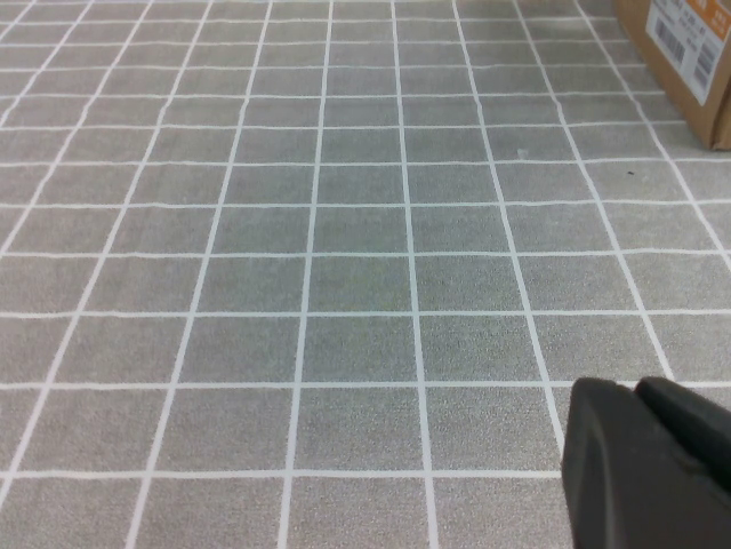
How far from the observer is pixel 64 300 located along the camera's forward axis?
313mm

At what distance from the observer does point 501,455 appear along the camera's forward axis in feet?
0.821

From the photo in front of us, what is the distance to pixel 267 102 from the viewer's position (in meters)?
0.444

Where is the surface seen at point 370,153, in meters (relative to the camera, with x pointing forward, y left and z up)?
(0.398, -0.005, 0.078)

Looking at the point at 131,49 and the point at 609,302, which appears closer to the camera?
the point at 609,302

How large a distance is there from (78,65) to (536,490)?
41.9 centimetres

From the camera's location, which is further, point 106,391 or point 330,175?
point 330,175

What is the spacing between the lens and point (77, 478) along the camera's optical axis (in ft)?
0.809

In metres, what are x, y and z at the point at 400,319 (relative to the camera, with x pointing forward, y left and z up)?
(0.301, -0.017, -0.013)

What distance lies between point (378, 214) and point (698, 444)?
0.908 ft

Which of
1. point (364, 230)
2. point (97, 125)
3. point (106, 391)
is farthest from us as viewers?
point (97, 125)

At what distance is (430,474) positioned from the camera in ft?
0.804

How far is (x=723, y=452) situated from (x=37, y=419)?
0.248m

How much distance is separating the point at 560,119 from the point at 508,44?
108 millimetres

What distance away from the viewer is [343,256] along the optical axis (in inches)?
13.08

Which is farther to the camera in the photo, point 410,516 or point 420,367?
point 420,367

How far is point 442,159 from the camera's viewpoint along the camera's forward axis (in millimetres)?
393

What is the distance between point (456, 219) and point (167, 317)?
0.490 ft

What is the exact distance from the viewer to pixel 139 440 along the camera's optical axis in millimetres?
258

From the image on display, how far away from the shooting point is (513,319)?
300mm

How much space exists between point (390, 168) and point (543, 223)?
0.299 feet

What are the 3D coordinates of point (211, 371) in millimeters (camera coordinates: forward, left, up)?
(282, 61, -33)

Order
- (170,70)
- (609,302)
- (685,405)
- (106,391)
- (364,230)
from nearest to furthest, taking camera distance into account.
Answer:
(685,405) → (106,391) → (609,302) → (364,230) → (170,70)
